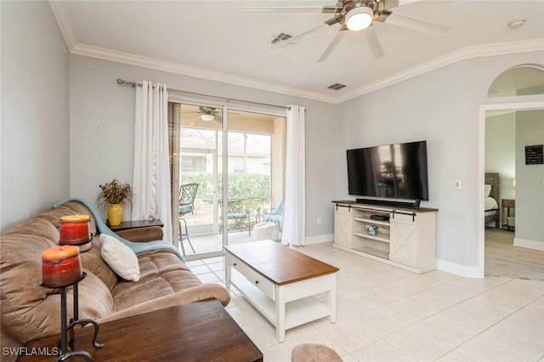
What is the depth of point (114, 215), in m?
3.11
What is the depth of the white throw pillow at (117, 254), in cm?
197.4
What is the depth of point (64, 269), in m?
0.79
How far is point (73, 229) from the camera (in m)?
0.98
